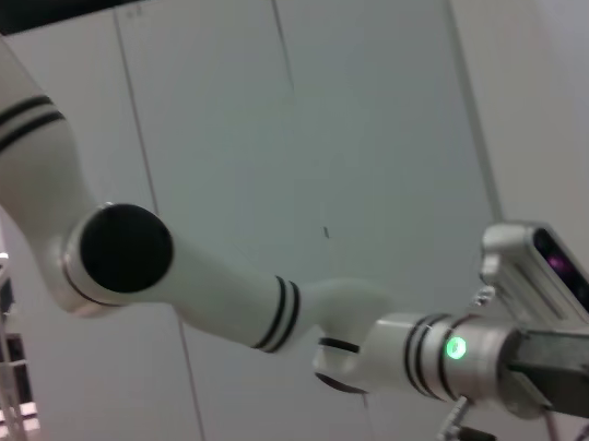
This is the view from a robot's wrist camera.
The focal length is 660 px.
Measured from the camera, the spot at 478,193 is 1.3 m away.
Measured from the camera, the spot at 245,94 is 1.4 m away.
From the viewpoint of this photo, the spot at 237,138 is 1.4 m away.
